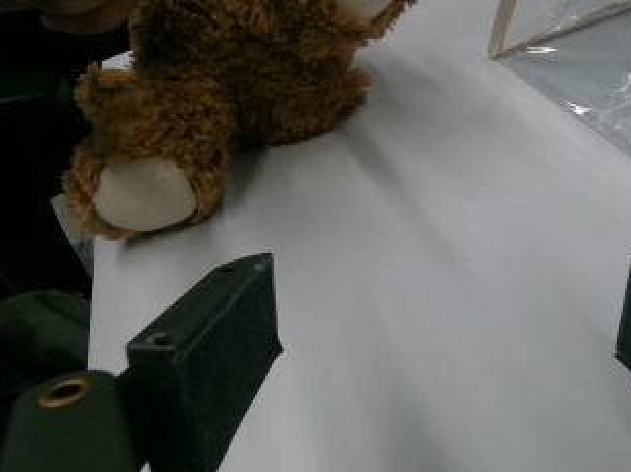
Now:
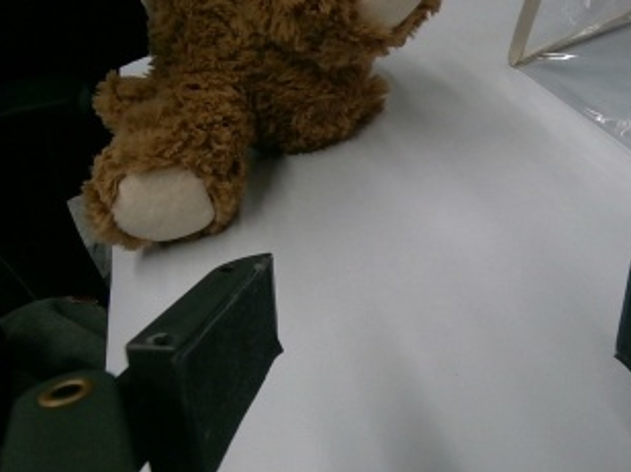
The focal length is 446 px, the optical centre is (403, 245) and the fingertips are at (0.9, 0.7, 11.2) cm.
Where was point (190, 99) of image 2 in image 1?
[171, 89]
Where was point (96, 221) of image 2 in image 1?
[77, 211]
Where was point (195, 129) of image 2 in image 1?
[175, 119]
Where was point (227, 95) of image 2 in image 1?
[208, 85]
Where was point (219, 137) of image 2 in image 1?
[200, 127]
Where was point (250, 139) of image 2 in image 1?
[231, 130]
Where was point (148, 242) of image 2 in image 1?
[130, 232]
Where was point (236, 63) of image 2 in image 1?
[216, 55]
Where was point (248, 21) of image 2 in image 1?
[227, 12]
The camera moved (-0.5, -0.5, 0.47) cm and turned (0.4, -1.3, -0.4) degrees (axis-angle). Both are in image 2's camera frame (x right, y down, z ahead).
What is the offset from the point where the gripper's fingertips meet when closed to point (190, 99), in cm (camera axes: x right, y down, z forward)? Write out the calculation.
In image 1: (171, 89)
Lens distortion: small
With the camera's turn undone = (171, 89) rotated by (-0.4, 1.3, 0.4) degrees = (185, 93)
Shift in y = 93 - 99 = -6 px, too small to triangulate
Estimated depth ≈ 23.5 cm
Right of the camera = (x - centre x) · depth / focal length = (190 - 403) · 23.5 / 446 = -11.2 cm
Down from the camera = (y - centre y) · depth / focal length = (99 - 245) · 23.5 / 446 = -7.7 cm
From the fingertips = (right, down, depth) - fingertips = (-11.2, -7.7, 23.5) - (0.9, 0.7, 11.2) = (-12.1, -8.4, 12.3) cm
Would closing now pinch that exact spot? no
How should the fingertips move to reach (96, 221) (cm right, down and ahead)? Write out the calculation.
In image 1: (77, 211)
Lens distortion: small
With the camera's turn undone = (77, 211) rotated by (-0.4, 1.3, 0.4) degrees = (93, 212)
Shift in y = 212 - 221 = -9 px, too small to triangulate
Estimated depth ≈ 23.0 cm
Right of the camera ≈ -16.0 cm
Down from the camera ≈ -1.2 cm
From the fingertips = (right, down, depth) - fingertips = (-16.0, -1.2, 23.0) - (0.9, 0.7, 11.2) = (-16.9, -1.9, 11.8) cm
Would closing now pinch that exact spot? no
